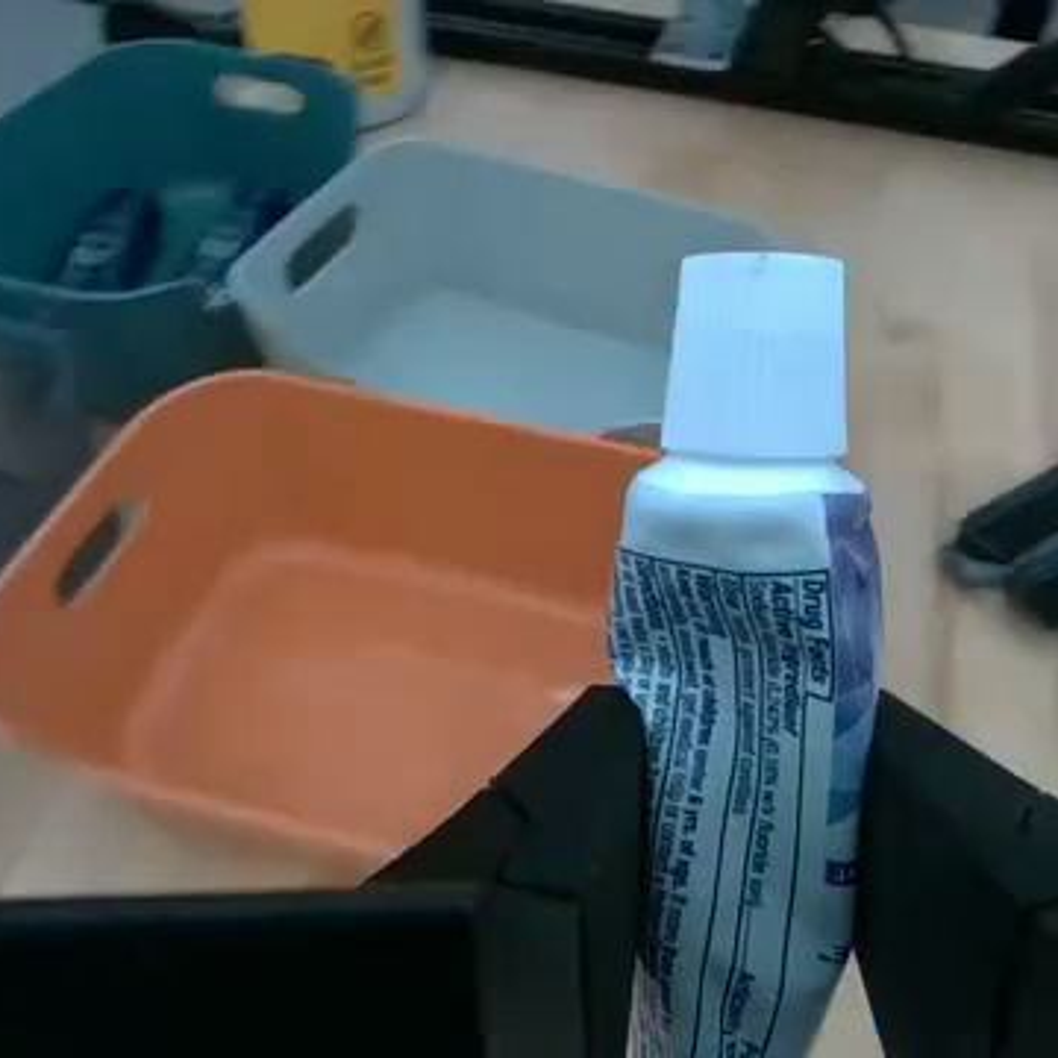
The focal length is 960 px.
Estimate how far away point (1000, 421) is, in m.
0.46
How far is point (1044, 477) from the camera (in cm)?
42.3
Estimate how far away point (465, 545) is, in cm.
36.0
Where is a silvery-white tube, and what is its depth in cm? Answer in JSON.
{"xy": [745, 589], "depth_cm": 8.6}
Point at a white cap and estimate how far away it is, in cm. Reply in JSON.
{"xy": [759, 348], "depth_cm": 9.2}
